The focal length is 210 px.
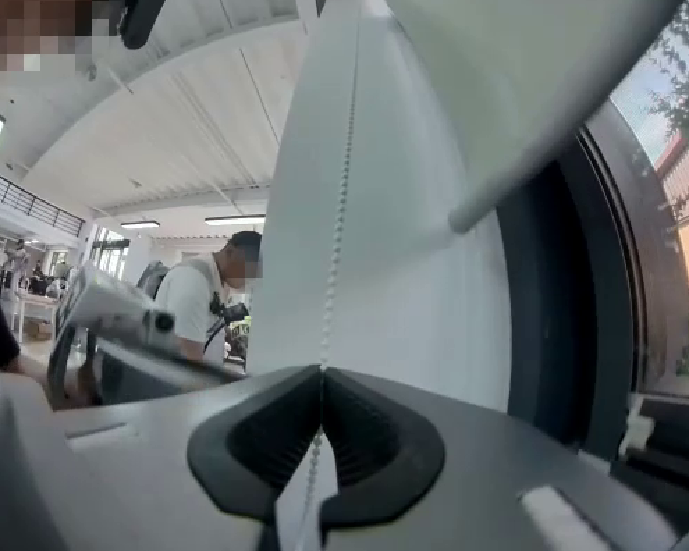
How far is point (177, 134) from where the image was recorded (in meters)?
1.667

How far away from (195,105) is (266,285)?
2443 mm

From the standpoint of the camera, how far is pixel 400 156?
0.654 ft

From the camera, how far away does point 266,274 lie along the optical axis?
0.574ft

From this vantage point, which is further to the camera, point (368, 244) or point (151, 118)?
point (151, 118)

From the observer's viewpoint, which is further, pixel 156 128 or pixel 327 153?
pixel 156 128

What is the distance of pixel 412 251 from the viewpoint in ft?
0.589

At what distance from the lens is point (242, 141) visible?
6.416ft

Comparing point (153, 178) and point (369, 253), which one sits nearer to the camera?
point (369, 253)

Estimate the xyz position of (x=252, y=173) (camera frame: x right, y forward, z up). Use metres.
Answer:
(-1.253, 2.551, 1.423)

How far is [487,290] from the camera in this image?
0.172 meters

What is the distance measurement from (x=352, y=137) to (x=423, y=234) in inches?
5.14

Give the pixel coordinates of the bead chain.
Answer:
(343,194)

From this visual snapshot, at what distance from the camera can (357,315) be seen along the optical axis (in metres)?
0.169

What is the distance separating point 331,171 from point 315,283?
4.40 inches

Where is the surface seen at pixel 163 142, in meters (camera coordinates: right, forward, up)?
(-2.161, 1.730, 1.621)

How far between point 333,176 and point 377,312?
5.30 inches

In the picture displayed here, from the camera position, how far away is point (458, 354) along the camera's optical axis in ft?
0.530
